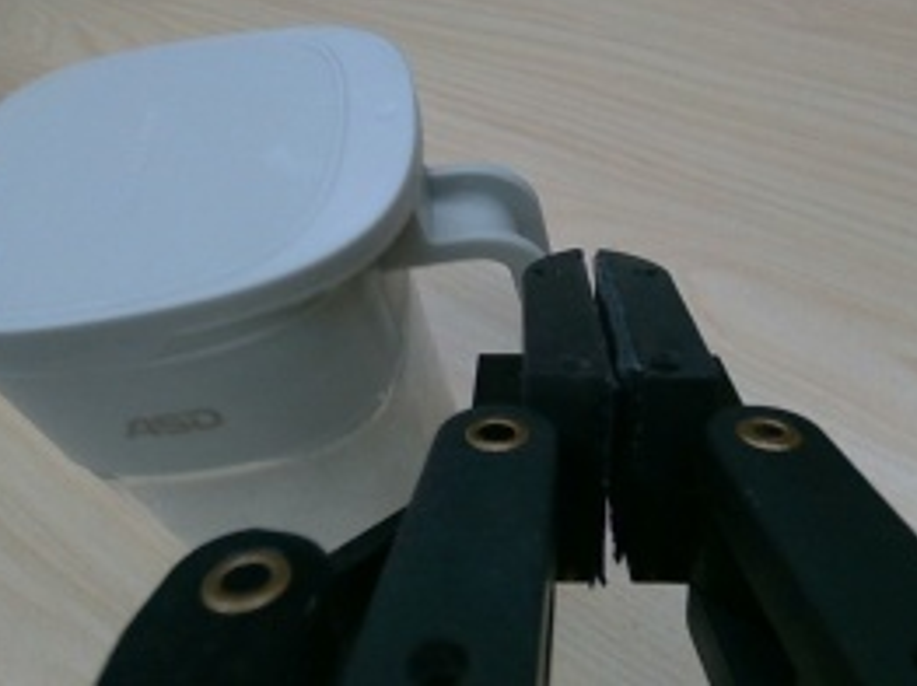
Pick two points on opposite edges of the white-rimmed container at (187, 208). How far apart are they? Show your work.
Real span ~ 9.0 cm
Edge pixels: (82, 464), (384, 39)
Apparent span = sqrt((384 - 82)**2 + (464 - 39)**2) = 521 px
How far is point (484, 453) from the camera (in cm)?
6.9
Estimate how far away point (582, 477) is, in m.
0.081
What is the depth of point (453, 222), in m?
0.127
